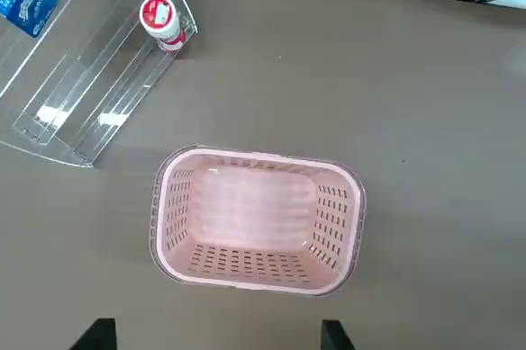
How far is it, along the gripper's heading, from the fingertips to the blue packet located at (23, 4)?
26.0 centimeters
Find the gripper displacement, left-right and up-down in the camera view, that aligns it with the blue packet located at (23, 4).
23.6 centimeters to the left and 25.0 centimeters up
